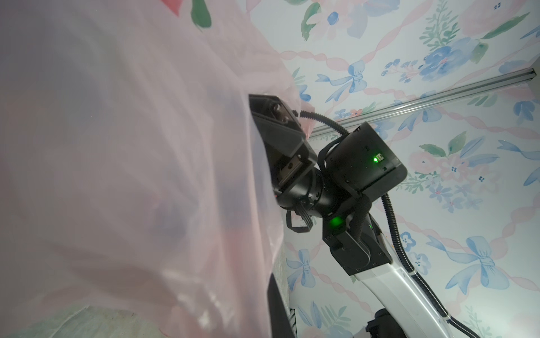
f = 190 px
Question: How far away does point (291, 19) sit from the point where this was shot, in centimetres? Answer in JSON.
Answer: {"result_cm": 47}

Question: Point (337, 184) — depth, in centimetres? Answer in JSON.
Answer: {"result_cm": 23}

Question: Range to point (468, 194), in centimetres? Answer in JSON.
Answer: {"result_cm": 66}

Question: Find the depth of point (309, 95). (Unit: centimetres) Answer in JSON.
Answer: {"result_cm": 73}

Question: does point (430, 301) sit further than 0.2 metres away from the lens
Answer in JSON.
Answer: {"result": true}

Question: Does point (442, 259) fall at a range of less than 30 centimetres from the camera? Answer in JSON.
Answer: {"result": false}

